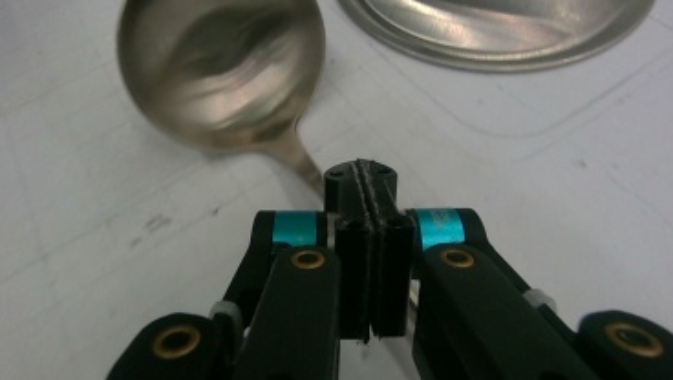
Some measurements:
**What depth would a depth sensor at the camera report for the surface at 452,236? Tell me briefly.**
About 2.9 in from the camera.

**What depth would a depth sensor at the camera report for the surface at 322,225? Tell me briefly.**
About 3.2 in from the camera.

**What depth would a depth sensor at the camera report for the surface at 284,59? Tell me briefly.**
About 5.8 in from the camera.

